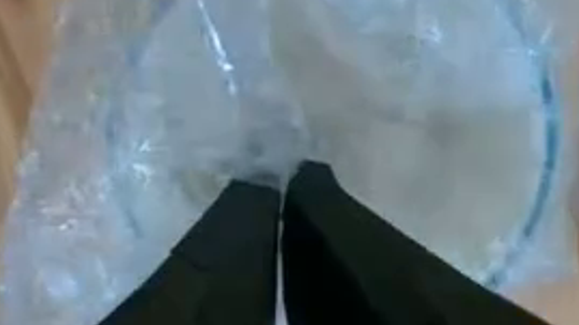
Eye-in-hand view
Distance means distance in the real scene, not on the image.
direct distance pixel x=506, y=136–pixel x=334, y=261: 7 in.
pixel x=506, y=136 distance from lens: 9 in.
Distance (pixel x=261, y=212, pixel x=377, y=1): 6 in.
